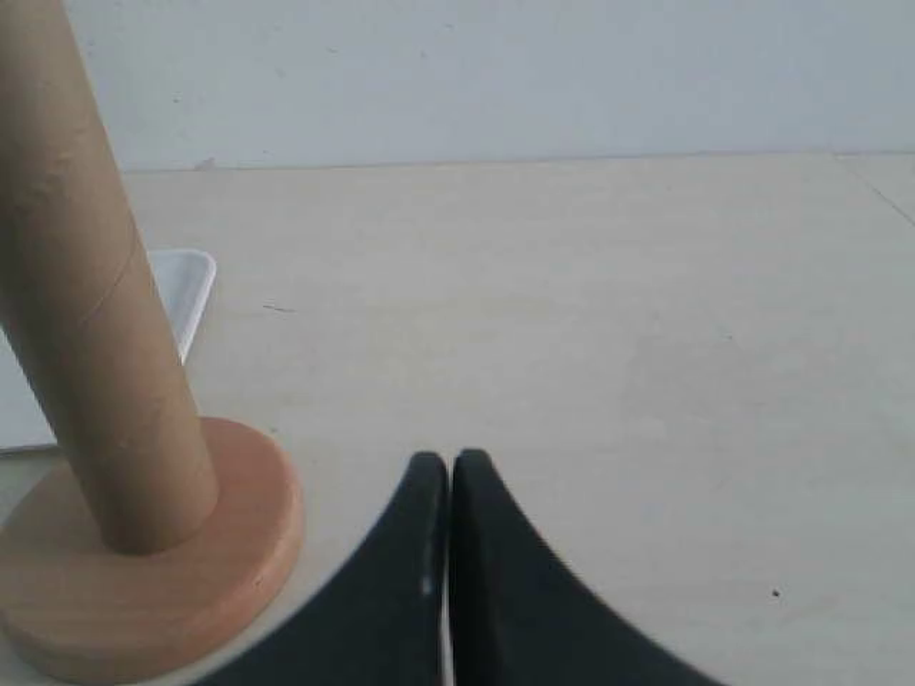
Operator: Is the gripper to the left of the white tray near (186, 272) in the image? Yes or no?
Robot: no
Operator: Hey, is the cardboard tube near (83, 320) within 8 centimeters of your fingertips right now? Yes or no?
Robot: no
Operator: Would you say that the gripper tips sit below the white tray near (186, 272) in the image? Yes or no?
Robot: Yes.
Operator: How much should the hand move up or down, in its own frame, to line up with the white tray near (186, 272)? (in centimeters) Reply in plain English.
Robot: The up/down move of the end effector in its own frame that lines it up with the white tray near (186, 272) is 7.8 centimeters down.
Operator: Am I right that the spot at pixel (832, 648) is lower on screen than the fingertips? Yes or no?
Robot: Yes.
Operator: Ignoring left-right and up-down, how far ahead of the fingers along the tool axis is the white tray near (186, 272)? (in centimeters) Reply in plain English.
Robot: The gripper's remaining advance to be level with the white tray near (186, 272) is 38.4 centimeters.
